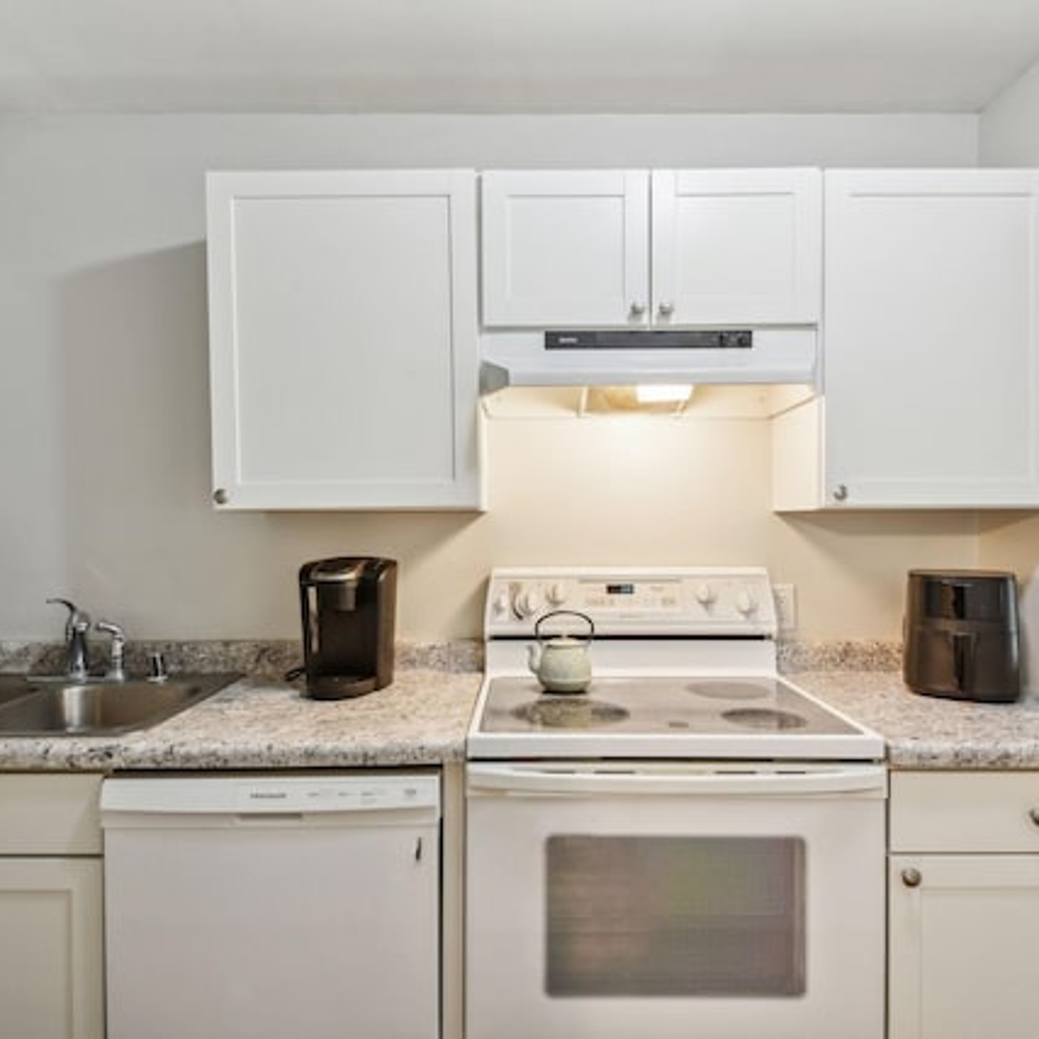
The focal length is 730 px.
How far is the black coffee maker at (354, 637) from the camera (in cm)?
171.1
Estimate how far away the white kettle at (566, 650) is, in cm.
170.8
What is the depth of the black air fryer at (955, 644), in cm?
164.9
